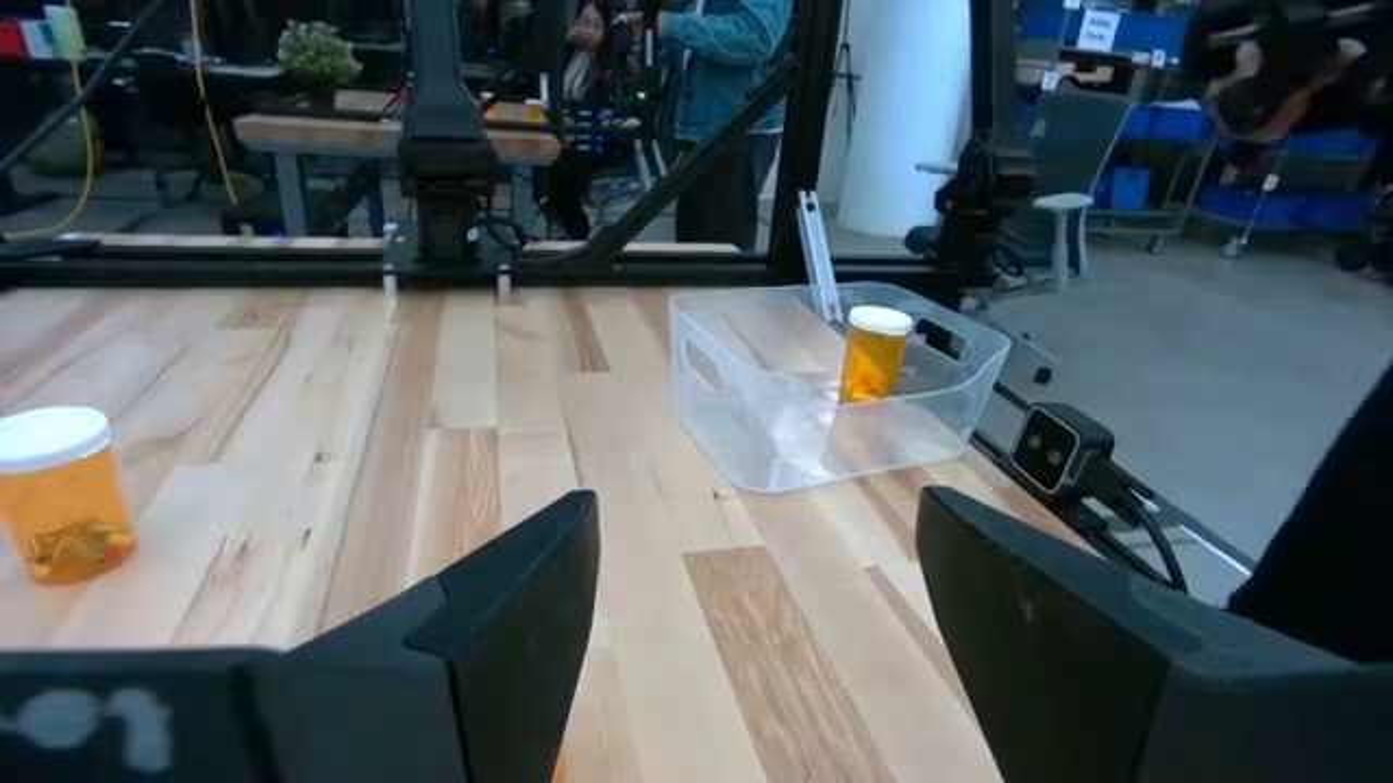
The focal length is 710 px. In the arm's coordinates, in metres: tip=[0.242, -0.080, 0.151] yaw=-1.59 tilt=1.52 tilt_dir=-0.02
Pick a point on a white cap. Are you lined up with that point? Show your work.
White cap: pixel (51, 436)
Where the gripper would land, going straight down: below the image
Error right in the image ≈ -0.277 m
Error up in the image ≈ 0.170 m
Image right, in the arm's axes = (cos(yaw), sin(yaw)) = (cos(-1.59), sin(-1.59)) = (-0.019, -1.000)
Image up, in the arm's axes = (-sin(yaw), cos(yaw)) = (1.000, -0.019)
Move = error right × image right + error up × image up = -0.277 × (-0.019, -1.000) + 0.170 × (1.000, -0.019) = (0.175, 0.274) m
Goal = tip + move = (0.242, -0.080) + (0.175, 0.274) = (0.417, 0.194) m
Length of the move = √(0.175² + 0.274²) = 0.325 m
Lined up (within 0.02 m)? 0.325 ≥ 0.02, so no
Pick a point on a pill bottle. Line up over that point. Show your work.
Pill bottle: pixel (66, 518)
Where the gripper would land, going straight down: below the image
Error right in the image ≈ -0.269 m
Error up in the image ≈ 0.158 m
Image right, in the arm's axes = (cos(yaw), sin(yaw)) = (cos(-1.59), sin(-1.59)) = (-0.019, -1.000)
Image up, in the arm's axes = (-sin(yaw), cos(yaw)) = (1.000, -0.019)
Move = error right × image right + error up × image up = -0.269 × (-0.019, -1.000) + 0.158 × (1.000, -0.019) = (0.163, 0.266) m
Goal = tip + move = (0.242, -0.080) + (0.163, 0.266) = (0.405, 0.186) m
Length of the move = √(0.163² + 0.266²) = 0.312 m
Lined up already (within 0.02 m)? 0.312 ≥ 0.02, so no
